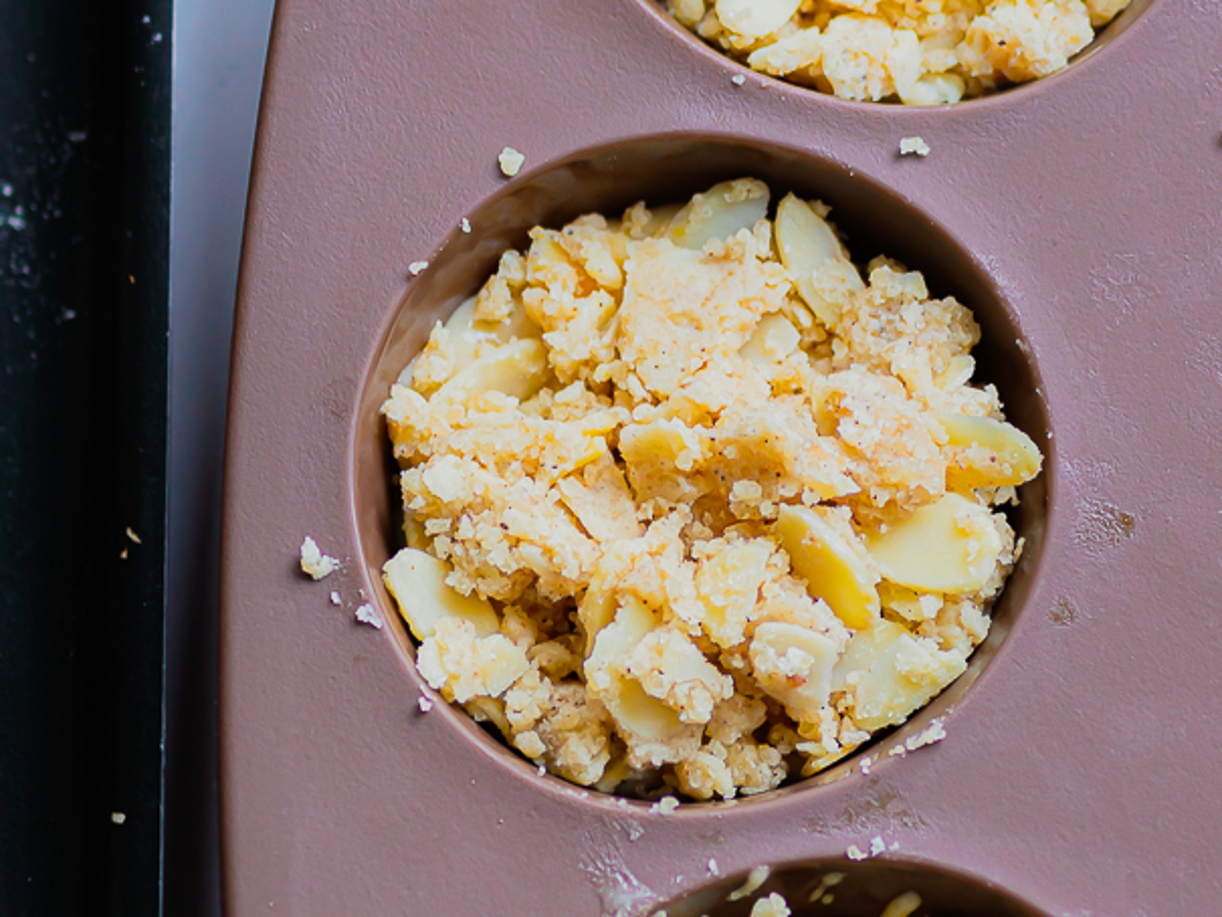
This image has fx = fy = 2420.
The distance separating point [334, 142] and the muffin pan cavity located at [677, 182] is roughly 4 centimetres.
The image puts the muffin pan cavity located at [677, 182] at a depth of 26 centimetres.
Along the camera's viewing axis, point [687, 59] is 25 centimetres out.
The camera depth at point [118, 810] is 28 centimetres.
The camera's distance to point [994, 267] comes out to 25 centimetres.
